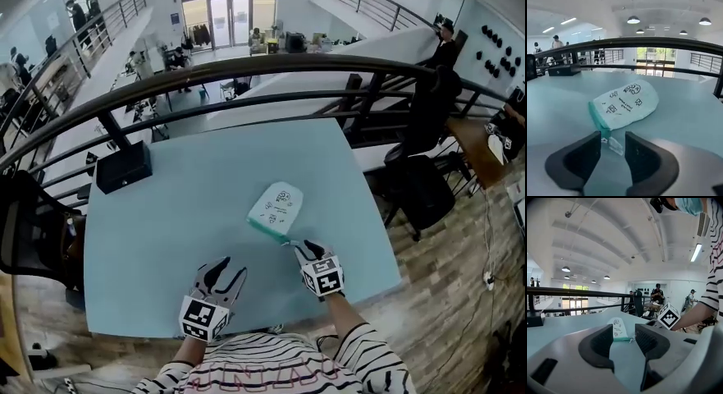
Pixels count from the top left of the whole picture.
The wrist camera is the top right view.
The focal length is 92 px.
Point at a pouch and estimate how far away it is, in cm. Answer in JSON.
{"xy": [623, 103], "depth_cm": 24.6}
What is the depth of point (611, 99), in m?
0.263
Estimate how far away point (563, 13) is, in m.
2.407
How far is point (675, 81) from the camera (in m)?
0.511
